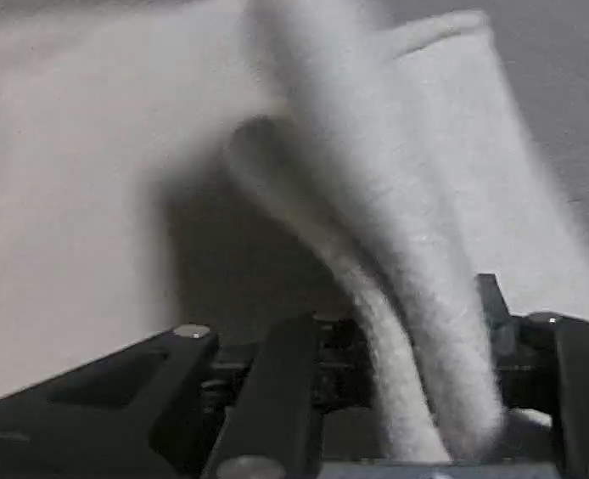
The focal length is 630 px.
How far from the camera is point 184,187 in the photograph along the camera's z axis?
251 mm

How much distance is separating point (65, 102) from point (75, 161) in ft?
0.092

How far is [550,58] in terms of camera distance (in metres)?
0.482

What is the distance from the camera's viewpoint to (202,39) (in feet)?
0.970

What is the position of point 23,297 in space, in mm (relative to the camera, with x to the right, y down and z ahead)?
(-90, 21, 198)

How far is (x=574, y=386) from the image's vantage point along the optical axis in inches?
3.18

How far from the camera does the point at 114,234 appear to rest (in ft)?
0.740

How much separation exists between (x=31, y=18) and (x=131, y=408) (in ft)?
0.761

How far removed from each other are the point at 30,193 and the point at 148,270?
5.1 centimetres

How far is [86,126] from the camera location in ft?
0.791

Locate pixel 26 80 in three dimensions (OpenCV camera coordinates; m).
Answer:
(-0.111, -0.059, 0.237)

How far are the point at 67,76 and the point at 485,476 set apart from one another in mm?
235

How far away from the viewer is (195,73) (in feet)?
0.925

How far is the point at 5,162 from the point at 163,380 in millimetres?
163

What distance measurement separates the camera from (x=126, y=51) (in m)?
0.269

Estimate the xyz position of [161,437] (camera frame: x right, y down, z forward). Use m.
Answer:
(-0.017, 0.025, 0.077)

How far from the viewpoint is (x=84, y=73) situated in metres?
0.253
